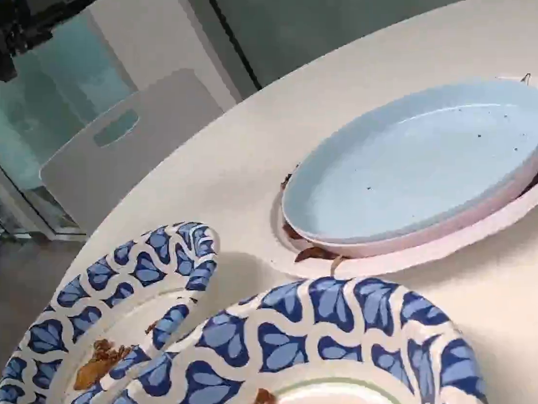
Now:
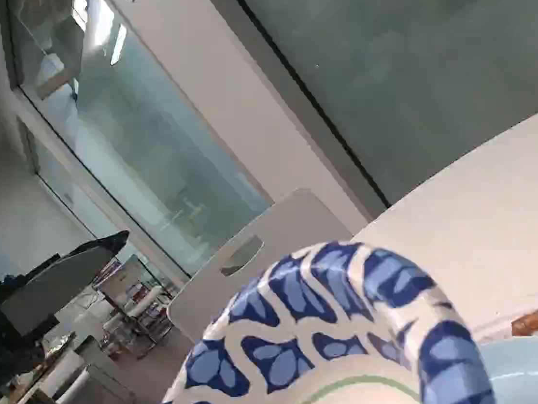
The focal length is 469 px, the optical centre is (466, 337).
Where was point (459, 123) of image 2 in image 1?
[352, 22]
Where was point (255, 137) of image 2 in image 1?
[135, 20]
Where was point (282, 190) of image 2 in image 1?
[153, 79]
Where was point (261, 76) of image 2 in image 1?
out of view
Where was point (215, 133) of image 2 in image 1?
[91, 18]
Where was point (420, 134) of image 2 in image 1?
[312, 29]
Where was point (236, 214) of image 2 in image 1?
[91, 113]
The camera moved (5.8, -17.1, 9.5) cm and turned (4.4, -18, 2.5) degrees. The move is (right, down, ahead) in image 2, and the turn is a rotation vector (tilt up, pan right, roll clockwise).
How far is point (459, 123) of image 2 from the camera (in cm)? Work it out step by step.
In image 1: (352, 22)
Lens distortion: too large to triangulate
Depth by eye ≈ 99.7 cm
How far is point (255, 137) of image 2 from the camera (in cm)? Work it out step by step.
In image 1: (135, 20)
Lens distortion: too large to triangulate
Depth by eye ≈ 135.0 cm
